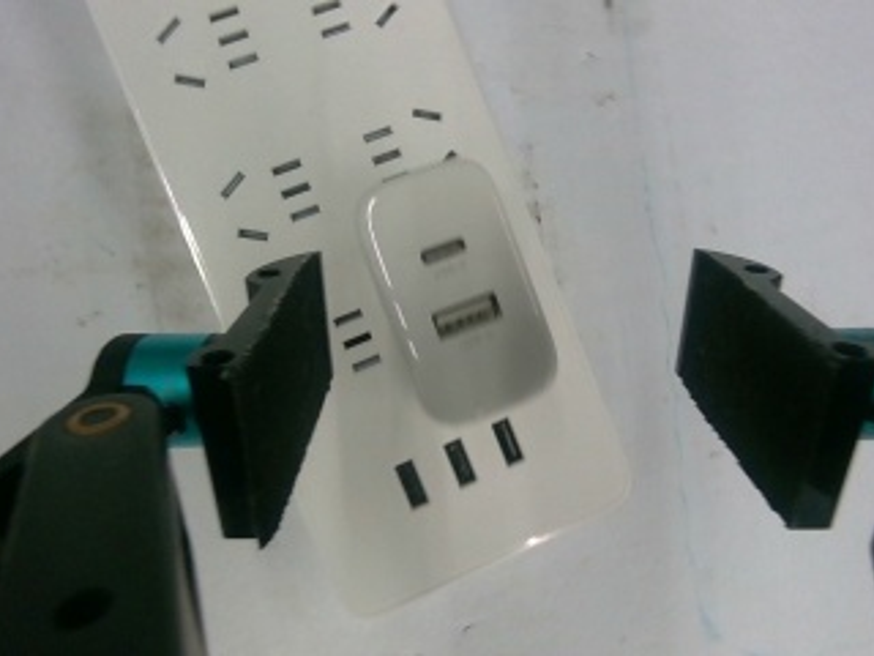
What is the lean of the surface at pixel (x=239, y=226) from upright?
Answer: approx. 89 degrees
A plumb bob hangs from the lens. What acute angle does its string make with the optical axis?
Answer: approx. 6 degrees
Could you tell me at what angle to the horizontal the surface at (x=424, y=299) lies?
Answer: approx. 0 degrees
